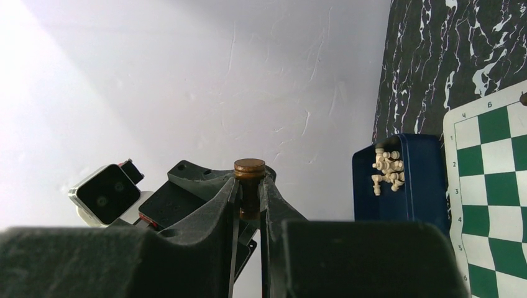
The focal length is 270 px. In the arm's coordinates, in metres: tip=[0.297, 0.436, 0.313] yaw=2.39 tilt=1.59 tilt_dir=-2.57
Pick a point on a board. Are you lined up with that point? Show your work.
Board: pixel (483, 125)
Going straight down, the gripper lands: right of the picture
Gap right in the picture ≈ -0.039 m
Gap up in the picture ≈ 0.168 m
Picture right, in the arm's axes = (cos(yaw), sin(yaw)) = (cos(2.39), sin(2.39)) = (-0.731, 0.683)
Picture up, in the arm's axes = (-sin(yaw), cos(yaw)) = (-0.683, -0.731)
Move = gap right · picture right + gap up · picture up = -0.039 · (-0.731, 0.683) + 0.168 · (-0.683, -0.731) = (-0.086, -0.149) m
Goal = tip + move = (0.297, 0.436) + (-0.086, -0.149) = (0.211, 0.287) m
Distance to move = √((-0.086)² + (-0.149)²) = 0.172 m
Lined up (within 0.02 m)? 0.172 ≥ 0.02, so no
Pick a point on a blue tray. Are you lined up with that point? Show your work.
Blue tray: pixel (416, 203)
Going straight down, the gripper lands: right of the picture
Gap right in the picture ≈ -0.158 m
Gap up in the picture ≈ 0.150 m
Picture right, in the arm's axes = (cos(yaw), sin(yaw)) = (cos(2.39), sin(2.39)) = (-0.731, 0.683)
Picture up, in the arm's axes = (-sin(yaw), cos(yaw)) = (-0.683, -0.731)
Move = gap right · picture right + gap up · picture up = -0.158 · (-0.731, 0.683) + 0.150 · (-0.683, -0.731) = (0.013, -0.218) m
Goal = tip + move = (0.297, 0.436) + (0.013, -0.218) = (0.310, 0.218) m
Distance to move = √(0.013² + (-0.218)²) = 0.218 m
Lined up (within 0.02 m)? 0.218 ≥ 0.02, so no
